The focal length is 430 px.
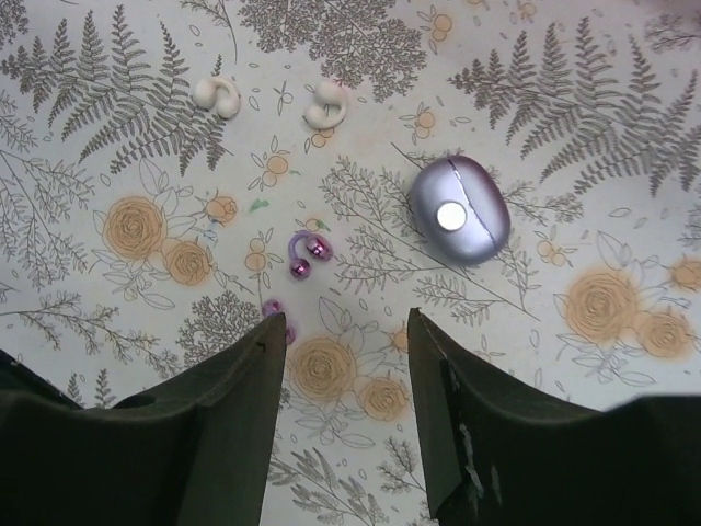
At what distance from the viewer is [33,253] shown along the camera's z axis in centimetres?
27.2

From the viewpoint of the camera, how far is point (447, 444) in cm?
9.0

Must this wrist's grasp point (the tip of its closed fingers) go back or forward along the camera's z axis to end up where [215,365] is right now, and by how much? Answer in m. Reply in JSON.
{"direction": "back", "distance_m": 0.053}

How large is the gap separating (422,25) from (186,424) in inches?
10.63

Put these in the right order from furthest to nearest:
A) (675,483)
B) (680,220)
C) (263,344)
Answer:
(680,220)
(263,344)
(675,483)

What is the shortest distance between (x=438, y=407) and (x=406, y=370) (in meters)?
0.167

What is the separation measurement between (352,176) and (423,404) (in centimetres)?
17.2

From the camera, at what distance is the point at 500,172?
10.18 inches

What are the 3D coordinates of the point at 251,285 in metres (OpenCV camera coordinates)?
(-0.061, 0.011, 0.266)

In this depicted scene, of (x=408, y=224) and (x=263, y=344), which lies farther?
(x=408, y=224)

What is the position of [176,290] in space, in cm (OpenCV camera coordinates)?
(-10.9, 1.4, 26.8)

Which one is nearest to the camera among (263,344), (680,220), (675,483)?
(675,483)

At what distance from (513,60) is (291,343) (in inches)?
8.58

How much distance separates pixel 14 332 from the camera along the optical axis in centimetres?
27.3

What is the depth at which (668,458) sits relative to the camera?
3.3cm

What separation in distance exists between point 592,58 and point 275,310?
243 mm

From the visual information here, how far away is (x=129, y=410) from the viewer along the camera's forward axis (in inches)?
2.65

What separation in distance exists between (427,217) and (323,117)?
0.087 meters

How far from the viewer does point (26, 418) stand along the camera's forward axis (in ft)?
0.117

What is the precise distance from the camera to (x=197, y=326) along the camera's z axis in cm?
26.7

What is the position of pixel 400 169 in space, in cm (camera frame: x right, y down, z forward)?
(3.0, -6.0, 26.1)

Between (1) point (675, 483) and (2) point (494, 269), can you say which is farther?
(2) point (494, 269)

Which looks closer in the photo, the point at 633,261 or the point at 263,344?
the point at 263,344

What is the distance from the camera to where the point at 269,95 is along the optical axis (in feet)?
0.867

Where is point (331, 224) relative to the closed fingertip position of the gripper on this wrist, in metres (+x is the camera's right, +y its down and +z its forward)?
(-0.011, -0.046, 0.114)

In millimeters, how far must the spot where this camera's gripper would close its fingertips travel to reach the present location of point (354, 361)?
120

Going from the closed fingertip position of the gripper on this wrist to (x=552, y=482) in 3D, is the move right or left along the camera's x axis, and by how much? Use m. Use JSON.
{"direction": "right", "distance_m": 0.025}
